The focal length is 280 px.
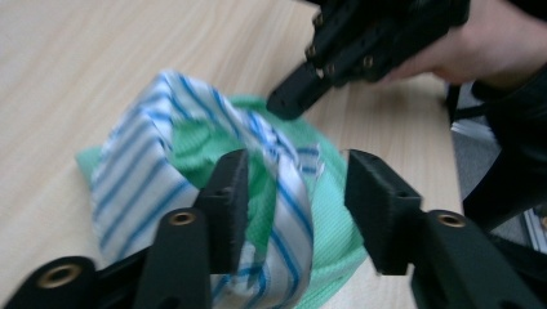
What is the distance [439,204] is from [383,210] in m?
0.18

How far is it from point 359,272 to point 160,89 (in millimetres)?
159

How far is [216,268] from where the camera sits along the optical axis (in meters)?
0.07

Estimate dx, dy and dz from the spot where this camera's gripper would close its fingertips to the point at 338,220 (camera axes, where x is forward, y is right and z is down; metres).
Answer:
(0.079, 0.035, 0.038)

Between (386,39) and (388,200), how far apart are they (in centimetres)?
12.0

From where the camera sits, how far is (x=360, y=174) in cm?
9.1

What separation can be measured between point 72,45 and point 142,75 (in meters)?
0.07

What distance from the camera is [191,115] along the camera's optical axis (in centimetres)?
15.9

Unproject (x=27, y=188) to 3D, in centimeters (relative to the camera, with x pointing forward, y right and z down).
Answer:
(16.4, -14.5, 2.0)

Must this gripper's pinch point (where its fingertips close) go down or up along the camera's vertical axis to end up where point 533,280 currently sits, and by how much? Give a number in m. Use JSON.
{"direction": "down", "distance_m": 0.018}

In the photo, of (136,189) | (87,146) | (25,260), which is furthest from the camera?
(87,146)

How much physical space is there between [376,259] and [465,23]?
153 mm

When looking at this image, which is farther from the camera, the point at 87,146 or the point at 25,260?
the point at 87,146

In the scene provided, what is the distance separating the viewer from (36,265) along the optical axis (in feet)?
0.47

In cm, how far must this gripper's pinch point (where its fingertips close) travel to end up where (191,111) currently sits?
7.9

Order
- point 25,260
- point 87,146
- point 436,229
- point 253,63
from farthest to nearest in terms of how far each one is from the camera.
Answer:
point 253,63, point 87,146, point 25,260, point 436,229

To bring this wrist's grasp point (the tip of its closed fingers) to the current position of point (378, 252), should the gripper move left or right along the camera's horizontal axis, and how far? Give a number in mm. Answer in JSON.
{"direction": "right", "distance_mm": 19}

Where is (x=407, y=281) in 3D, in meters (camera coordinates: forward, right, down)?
(0.180, 0.086, 0.082)

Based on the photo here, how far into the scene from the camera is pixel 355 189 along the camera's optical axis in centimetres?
9.4

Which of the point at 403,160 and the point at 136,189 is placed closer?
the point at 136,189

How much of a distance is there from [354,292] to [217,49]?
232 millimetres

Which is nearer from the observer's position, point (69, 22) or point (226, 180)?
point (226, 180)

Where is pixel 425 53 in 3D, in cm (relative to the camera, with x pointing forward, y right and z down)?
(17.2, 9.4, -6.3)

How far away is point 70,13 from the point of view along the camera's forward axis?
0.25 m

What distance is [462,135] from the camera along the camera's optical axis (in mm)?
1294

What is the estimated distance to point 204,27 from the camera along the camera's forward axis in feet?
0.92

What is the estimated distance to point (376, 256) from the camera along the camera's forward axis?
0.08 m
